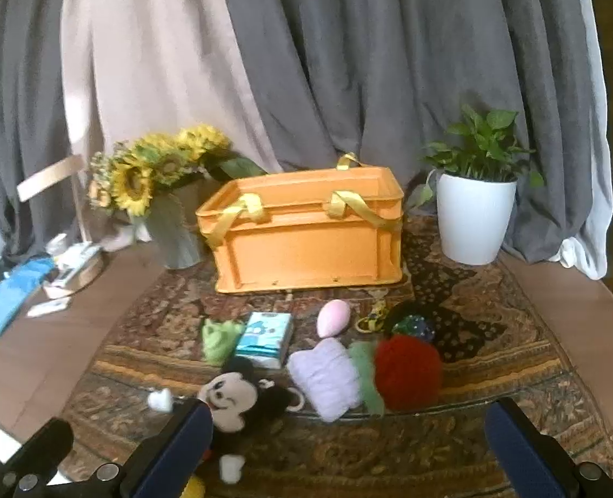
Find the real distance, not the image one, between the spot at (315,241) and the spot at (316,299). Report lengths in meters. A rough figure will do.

0.08 m.

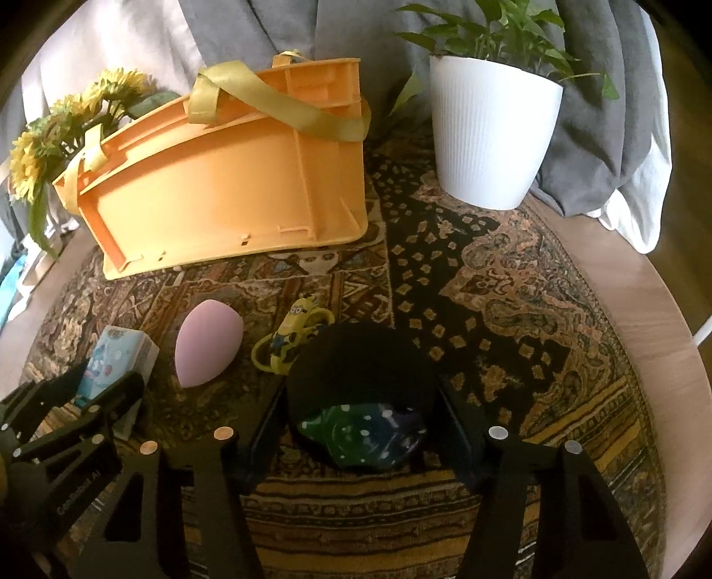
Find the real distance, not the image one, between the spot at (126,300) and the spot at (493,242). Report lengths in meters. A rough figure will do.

0.35 m.

